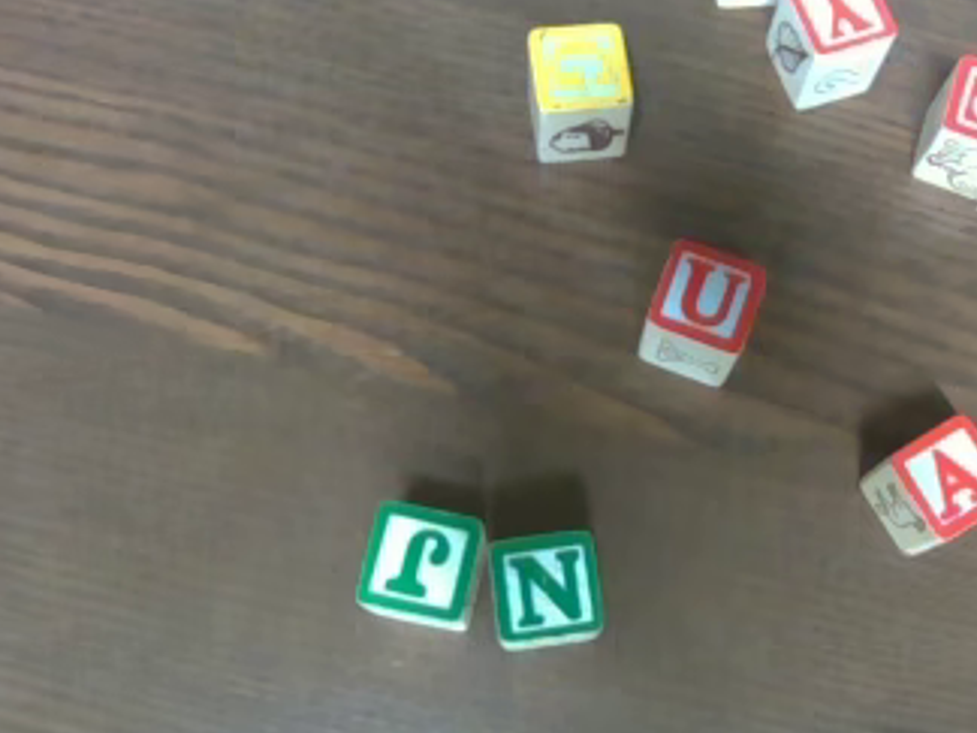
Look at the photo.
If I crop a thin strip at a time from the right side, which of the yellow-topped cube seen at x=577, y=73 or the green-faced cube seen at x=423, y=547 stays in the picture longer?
the green-faced cube
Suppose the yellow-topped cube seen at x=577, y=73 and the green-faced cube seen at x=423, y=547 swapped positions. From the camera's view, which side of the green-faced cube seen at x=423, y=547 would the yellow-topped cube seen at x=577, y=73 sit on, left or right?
left
